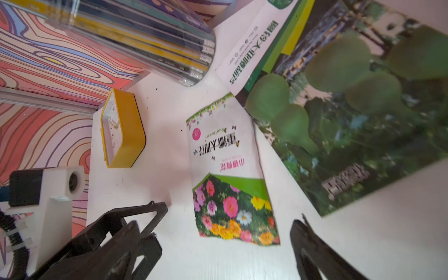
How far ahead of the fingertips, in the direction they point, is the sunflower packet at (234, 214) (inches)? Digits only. 2.3
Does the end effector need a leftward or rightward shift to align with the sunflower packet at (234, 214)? right
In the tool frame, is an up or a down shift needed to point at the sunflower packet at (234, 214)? down
